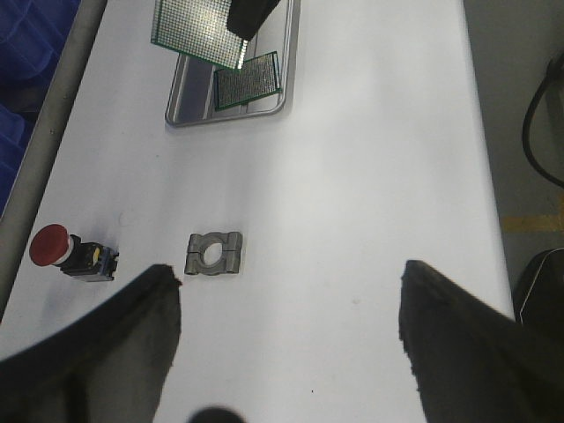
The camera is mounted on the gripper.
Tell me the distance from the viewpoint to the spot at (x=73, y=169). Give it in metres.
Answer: about 0.525 metres
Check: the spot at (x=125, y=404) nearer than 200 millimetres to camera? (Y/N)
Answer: Y
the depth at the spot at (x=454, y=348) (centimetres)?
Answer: about 8.8 centimetres
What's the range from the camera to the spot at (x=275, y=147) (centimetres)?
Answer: about 44.3 centimetres
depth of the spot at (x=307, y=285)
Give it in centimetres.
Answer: about 36.9 centimetres
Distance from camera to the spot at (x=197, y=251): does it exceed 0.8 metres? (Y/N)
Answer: N
